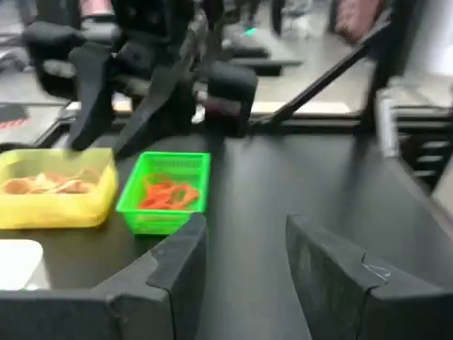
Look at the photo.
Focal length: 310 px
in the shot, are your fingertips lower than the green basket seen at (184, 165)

Yes.

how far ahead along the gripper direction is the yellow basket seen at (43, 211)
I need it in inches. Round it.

Around 11 inches.

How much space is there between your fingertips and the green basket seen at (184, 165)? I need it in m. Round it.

Around 0.42 meters.

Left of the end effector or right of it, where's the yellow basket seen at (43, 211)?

Left.

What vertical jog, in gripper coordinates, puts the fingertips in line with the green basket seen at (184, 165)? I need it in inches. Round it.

4 inches down.

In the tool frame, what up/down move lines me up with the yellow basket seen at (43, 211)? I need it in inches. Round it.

5 inches down.

